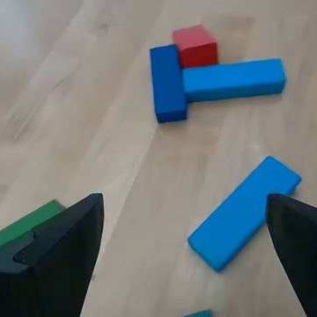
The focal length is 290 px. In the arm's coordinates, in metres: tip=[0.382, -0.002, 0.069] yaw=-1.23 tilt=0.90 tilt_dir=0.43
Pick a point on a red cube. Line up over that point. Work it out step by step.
Red cube: at (194, 44)
Going straight down, the gripper lands at: (187, 256)
Offset right in the picture ≈ 0.016 m
Offset up in the picture ≈ 0.158 m
Picture right, in the arm's axes = (cos(yaw), sin(yaw)) = (cos(-1.23), sin(-1.23)) = (0.334, -0.942)
Picture up, in the arm's axes = (-sin(yaw), cos(yaw)) = (0.942, 0.334)
Move = offset right * picture right + offset up * picture up = 0.016 * (0.334, -0.942) + 0.158 * (0.942, 0.334) = (0.154, 0.038) m
New position = tip + move = (0.382, -0.002) + (0.154, 0.038) = (0.536, 0.036) m
Length of the move = sqrt(0.154^2 + 0.038^2) = 0.159 m
Lined up before moving (within 0.02 m)? 0.159 >= 0.02, so no
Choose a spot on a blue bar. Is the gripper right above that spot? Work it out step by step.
Blue bar: at (242, 211)
Going straight down, the gripper lands at: (187, 256)
Offset right in the picture ≈ 0.034 m
Offset up in the picture ≈ 0.021 m
Picture right, in the arm's axes = (cos(yaw), sin(yaw)) = (cos(-1.23), sin(-1.23)) = (0.334, -0.942)
Picture up, in the arm's axes = (-sin(yaw), cos(yaw)) = (0.942, 0.334)
Move = offset right * picture right + offset up * picture up = 0.034 * (0.334, -0.942) + 0.021 * (0.942, 0.334) = (0.031, -0.025) m
New position = tip + move = (0.382, -0.002) + (0.031, -0.025) = (0.413, -0.027) m
Length of the move = sqrt(0.031^2 + (-0.025)^2) = 0.040 m
Lined up (within 0.02 m)? 0.040 >= 0.02, so no
